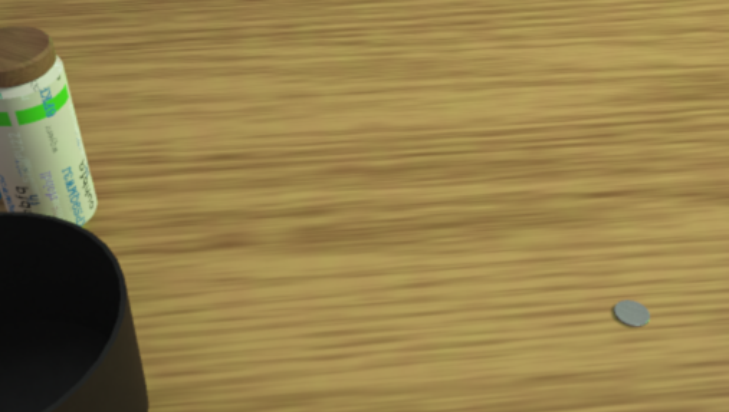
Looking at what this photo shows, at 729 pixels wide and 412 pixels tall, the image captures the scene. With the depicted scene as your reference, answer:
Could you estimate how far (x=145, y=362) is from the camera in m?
0.498

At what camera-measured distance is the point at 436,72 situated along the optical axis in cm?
77.8

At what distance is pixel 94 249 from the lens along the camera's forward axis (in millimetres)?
452

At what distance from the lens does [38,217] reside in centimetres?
45.9

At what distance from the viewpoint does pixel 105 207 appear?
0.613 metres

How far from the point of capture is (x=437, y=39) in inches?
32.61

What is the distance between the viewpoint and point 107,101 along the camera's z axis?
728 mm

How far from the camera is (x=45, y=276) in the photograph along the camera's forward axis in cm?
49.1
